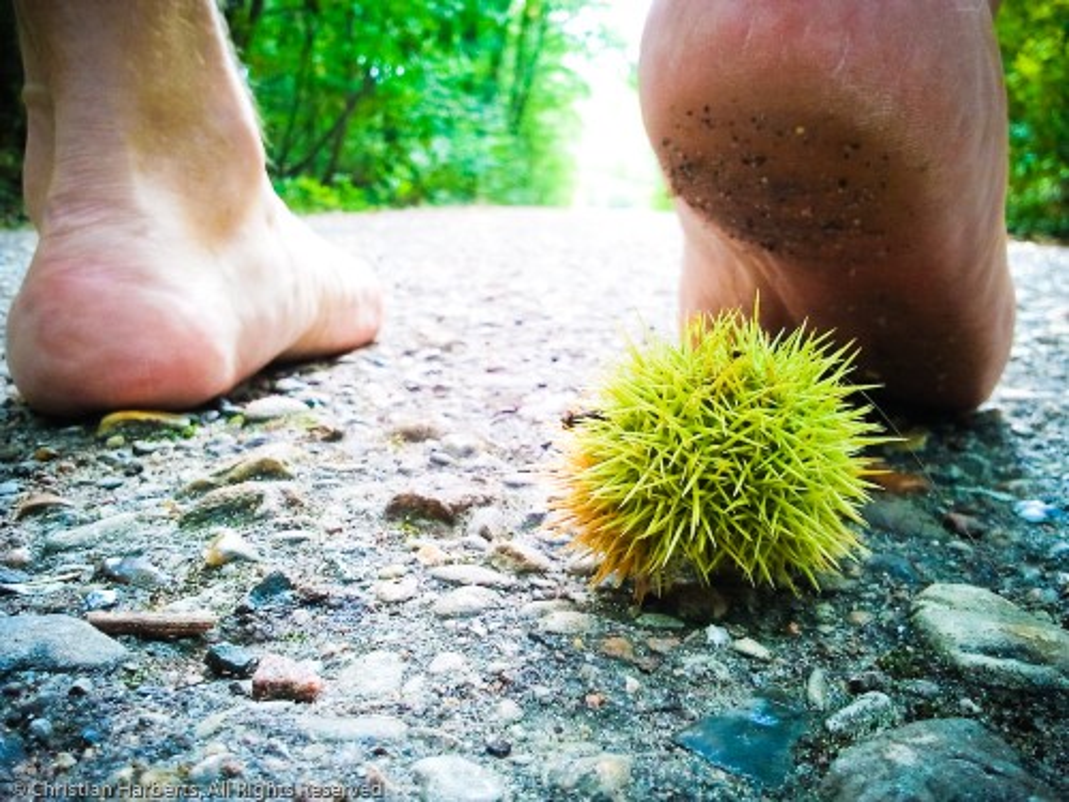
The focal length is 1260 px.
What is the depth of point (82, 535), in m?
0.245
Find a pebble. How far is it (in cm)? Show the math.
Pixel: (749, 738)
Edge pixels: (678, 743), (800, 736)
Apparent size = sqrt((800 - 678)**2 + (743 - 736)**2) = 122 px
True size ~ 1.9 cm
Depth = focal length * true size / apparent size = 1260 * 1.9 / 122 = 19.6 cm
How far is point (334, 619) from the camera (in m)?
0.221
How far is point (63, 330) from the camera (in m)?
0.290
